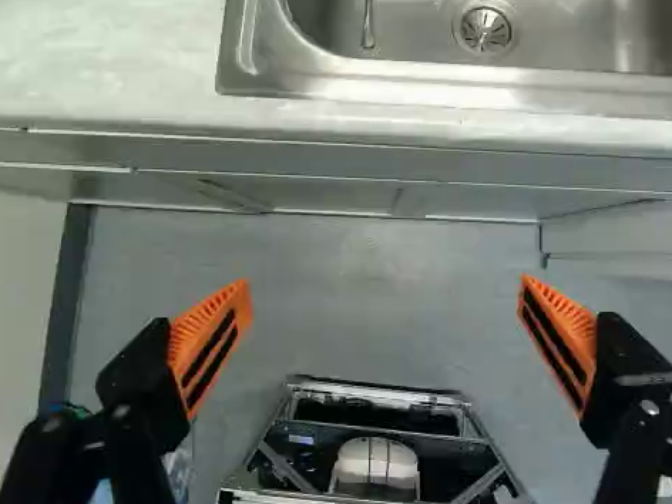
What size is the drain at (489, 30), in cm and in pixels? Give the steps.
Real size ≈ 9.4 cm
Edges: (454, 30), (511, 30)
Size in pixels = 511 − 454 = 57 px
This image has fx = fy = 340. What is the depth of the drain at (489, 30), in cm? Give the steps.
Depth = focal length × real size ÷ size in pixels = 340 × 9.4 ÷ 57 = 56.1 cm
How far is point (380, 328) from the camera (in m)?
1.117
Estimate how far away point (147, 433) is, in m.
0.098
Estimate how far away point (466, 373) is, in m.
1.106
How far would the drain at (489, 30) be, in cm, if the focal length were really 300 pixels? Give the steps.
Depth = focal length × real size ÷ size in pixels = 300 × 9.4 ÷ 57 = 49.5 cm
